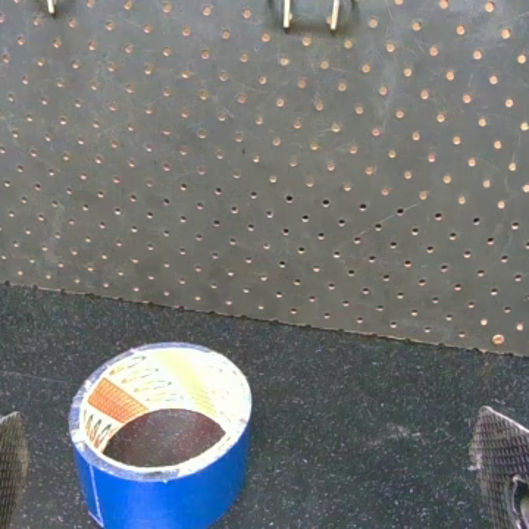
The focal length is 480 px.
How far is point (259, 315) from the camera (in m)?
0.387
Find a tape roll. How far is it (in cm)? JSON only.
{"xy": [162, 403], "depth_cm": 29.0}
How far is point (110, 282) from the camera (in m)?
0.400
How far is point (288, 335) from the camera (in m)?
0.371
